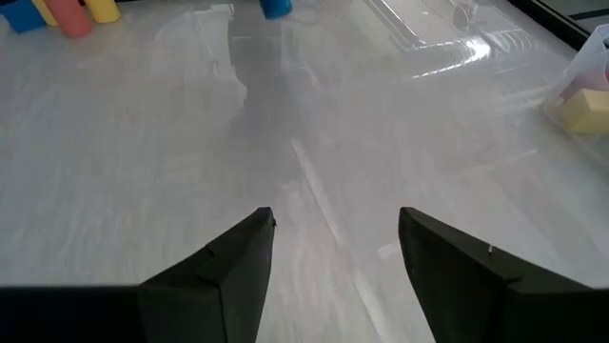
Prompt: Say whether the arm needs to shift left or right to align with the cylinder near 68,17.
Response: left

Prompt: Estimate the sideways and vertical offset of the blue block near 24,18 from the gripper's line of sight.
Response: 321 millimetres left, 94 millimetres up

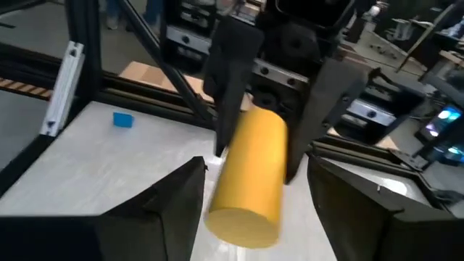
Prompt: Say whether the arm needs to shift left or right to align with the blue block.
Response: left

Prompt: Estimate the sideways and vertical offset of the yellow cylinder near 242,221 from the gripper's line of sight.
Response: 6 millimetres left, 6 millimetres down

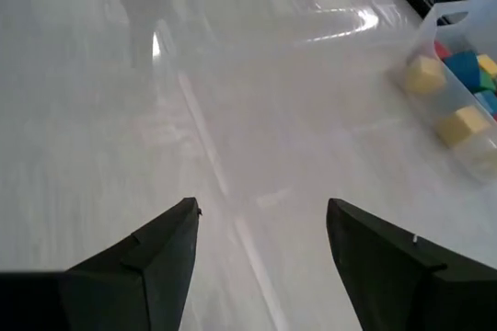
Prompt: Say whether the arm needs to shift left or right to align with the blue block near 486,97.
Response: right

